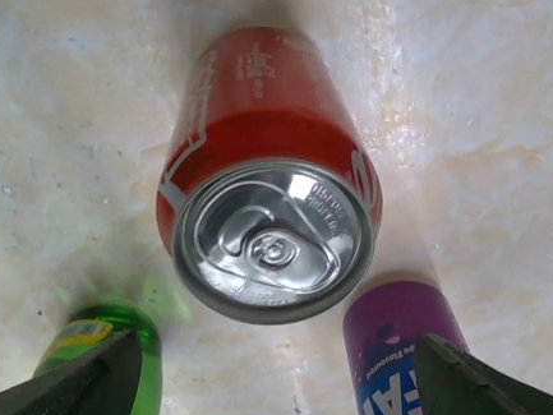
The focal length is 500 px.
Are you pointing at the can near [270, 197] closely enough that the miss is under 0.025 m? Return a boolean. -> false
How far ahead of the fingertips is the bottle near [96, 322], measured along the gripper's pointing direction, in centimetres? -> 7.4 cm
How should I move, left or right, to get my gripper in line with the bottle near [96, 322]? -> left
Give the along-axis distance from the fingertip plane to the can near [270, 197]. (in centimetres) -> 1.3 cm
